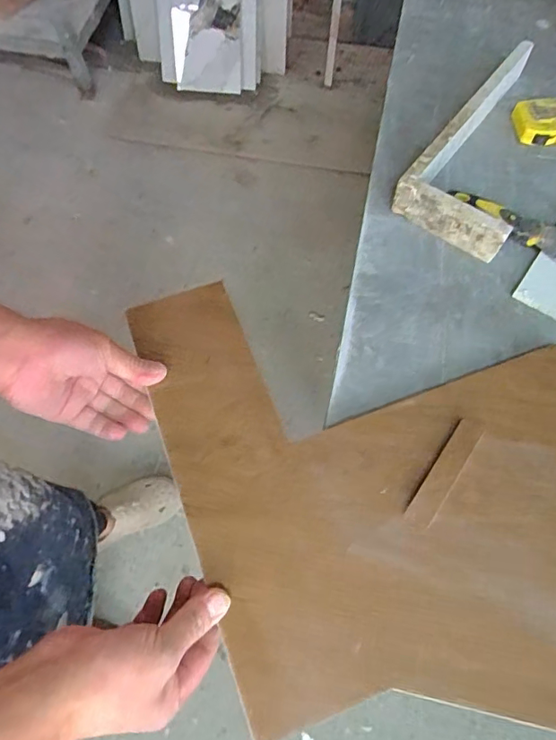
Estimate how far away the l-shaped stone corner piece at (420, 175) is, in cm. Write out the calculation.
Endpoints: (531, 42), (424, 230)
Physical span ≈ 24.2 cm
Span in pixels = √((531 - 424)² + (230 - 42)²) = 216 px
Focal length ≈ 500 px
Depth = focal length · physical span / span in pixels = 500 · 24.2 / 216 = 56.0 cm
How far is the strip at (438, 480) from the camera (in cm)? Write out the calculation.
Endpoints: (476, 422), (413, 525)
Physical span ≈ 9.9 cm
Span in pixels = √((476 - 413)² + (525 - 422)²) = 121 px
Depth = focal length · physical span / span in pixels = 500 · 9.9 / 121 = 40.9 cm
